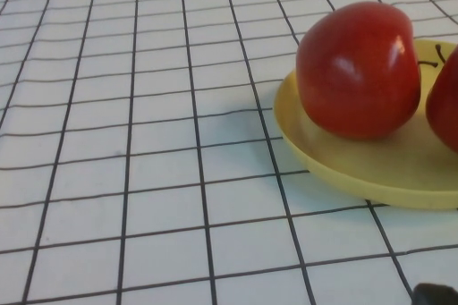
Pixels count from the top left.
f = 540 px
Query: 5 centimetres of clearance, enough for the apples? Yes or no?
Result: No.
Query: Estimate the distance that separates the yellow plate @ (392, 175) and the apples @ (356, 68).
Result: It's about 6.9 centimetres.
